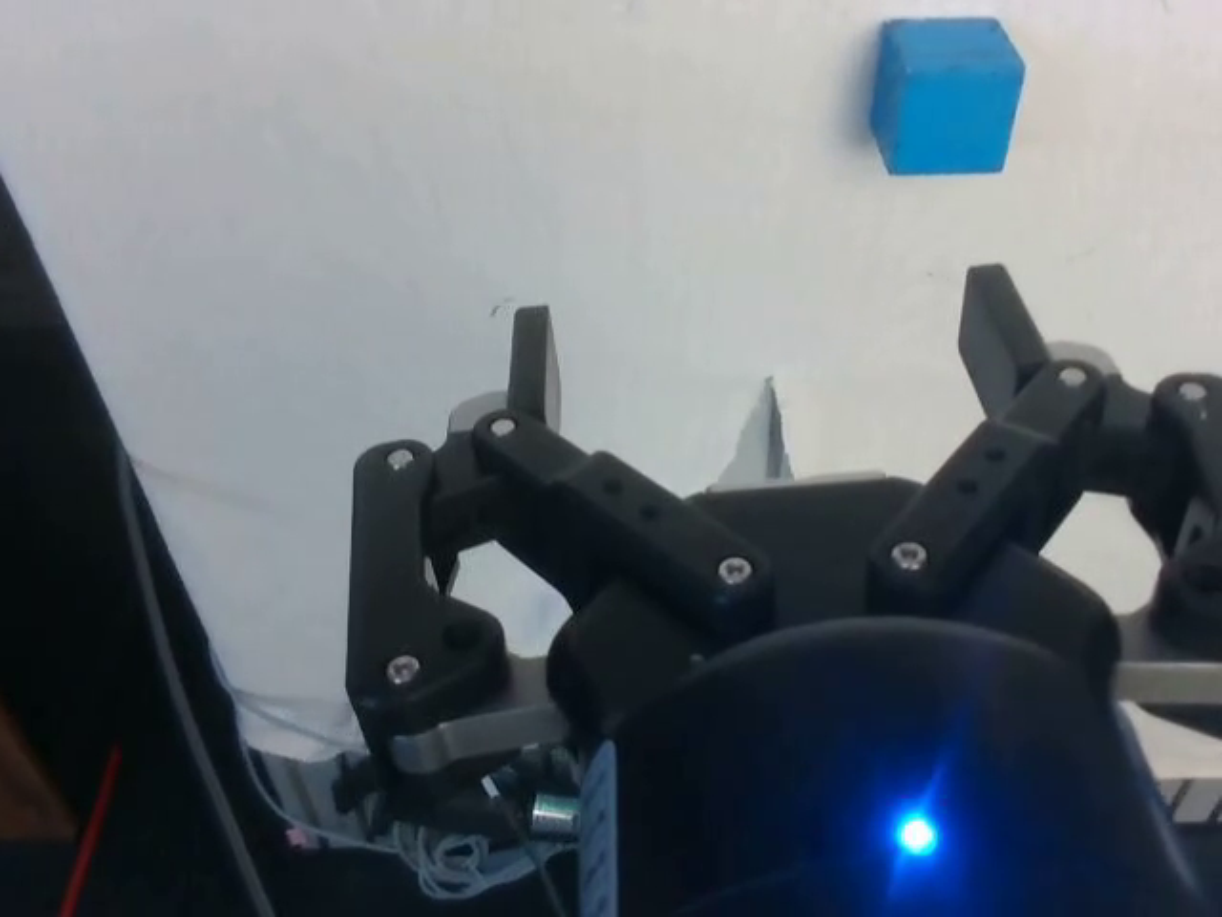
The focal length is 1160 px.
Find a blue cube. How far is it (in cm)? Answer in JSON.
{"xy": [946, 96], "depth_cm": 48.2}
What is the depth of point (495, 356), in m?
0.64
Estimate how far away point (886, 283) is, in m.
0.61
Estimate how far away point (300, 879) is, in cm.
105.8
